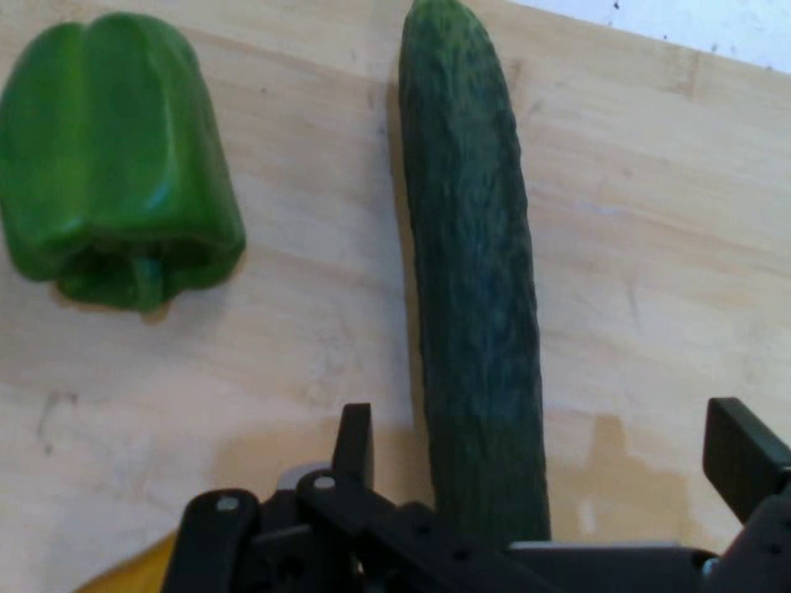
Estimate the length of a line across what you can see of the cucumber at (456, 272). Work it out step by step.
Real span ≈ 3.8 cm
Endpoints: (415, 276), (532, 266)
Span in the image = sqrt((532 - 415)^2 + (276 - 266)^2) = 117 px
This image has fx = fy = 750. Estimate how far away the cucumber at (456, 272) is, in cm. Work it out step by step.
Depth = focal length * real span / span in the image = 750 * 3.8 / 117 = 24.4 cm
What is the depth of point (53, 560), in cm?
25.6
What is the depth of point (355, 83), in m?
0.29
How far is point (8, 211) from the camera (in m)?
0.22
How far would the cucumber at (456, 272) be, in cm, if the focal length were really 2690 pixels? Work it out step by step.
Depth = focal length * real span / span in the image = 2690 * 3.8 / 117 = 87.4 cm
